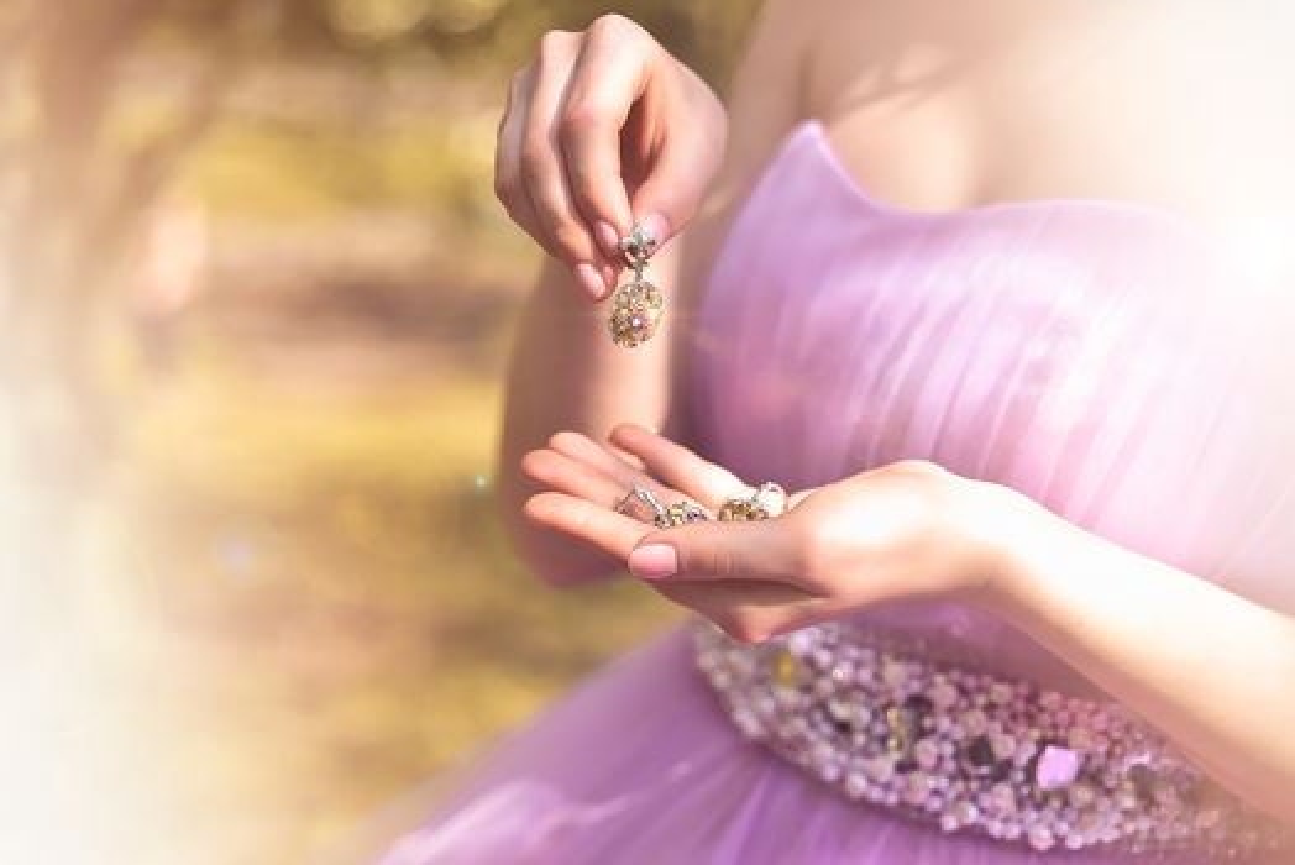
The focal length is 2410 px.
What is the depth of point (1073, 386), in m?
0.912
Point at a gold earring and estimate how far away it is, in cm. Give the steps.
Position in the image: (636, 295)
Edges: (633, 347), (641, 226)
Size in the image = √((641 - 633)² + (347 - 226)²) = 121 px
Real size ≈ 4.2 cm
Distance = focal length × real size / size in the image = 2410 × 4.2 / 121 = 83.7 cm
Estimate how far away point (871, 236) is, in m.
0.976
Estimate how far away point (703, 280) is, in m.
1.063
